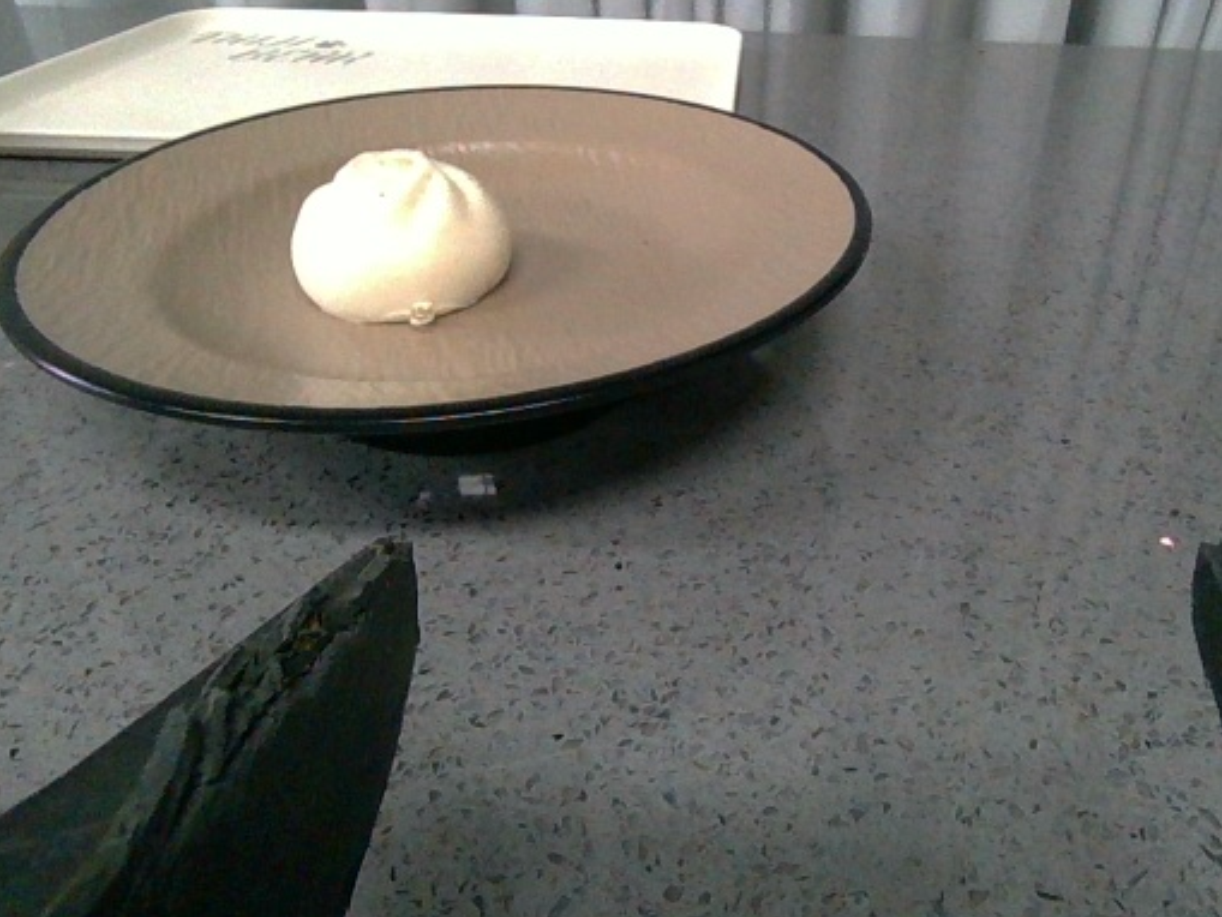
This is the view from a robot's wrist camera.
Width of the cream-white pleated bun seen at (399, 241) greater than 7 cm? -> No
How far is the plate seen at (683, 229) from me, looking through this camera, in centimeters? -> I'd estimate 30.2 cm.
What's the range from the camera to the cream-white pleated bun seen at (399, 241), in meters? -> Somewhere near 0.241 m.
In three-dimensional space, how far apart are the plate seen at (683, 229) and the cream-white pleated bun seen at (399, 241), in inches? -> Roughly 3.7 in.
